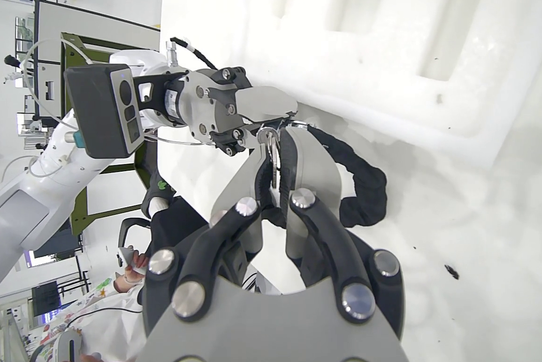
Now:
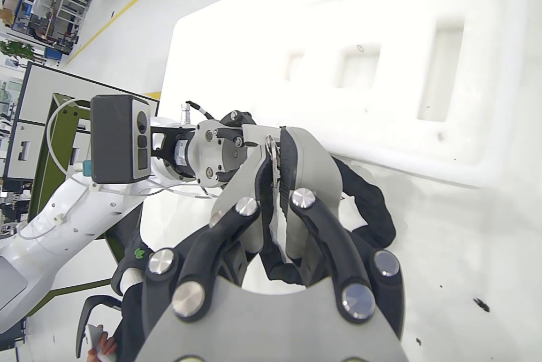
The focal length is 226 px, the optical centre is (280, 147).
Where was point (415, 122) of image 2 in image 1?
[415, 80]
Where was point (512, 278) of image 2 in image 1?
[491, 253]
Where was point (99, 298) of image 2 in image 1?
[133, 220]
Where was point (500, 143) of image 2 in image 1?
[507, 114]
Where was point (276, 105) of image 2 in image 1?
[266, 49]
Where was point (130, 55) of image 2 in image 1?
out of view
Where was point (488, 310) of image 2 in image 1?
[457, 278]
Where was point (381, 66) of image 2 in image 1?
[385, 3]
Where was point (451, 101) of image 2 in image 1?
[461, 55]
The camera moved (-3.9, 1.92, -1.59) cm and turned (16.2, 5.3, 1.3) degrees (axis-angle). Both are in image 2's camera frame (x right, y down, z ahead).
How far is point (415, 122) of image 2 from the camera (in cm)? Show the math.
In image 1: (415, 80)
Lens distortion: too large to triangulate
Depth ≈ 20.6 cm
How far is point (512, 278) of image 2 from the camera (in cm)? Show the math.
In image 1: (491, 253)
Lens distortion: too large to triangulate
Depth ≈ 17.5 cm
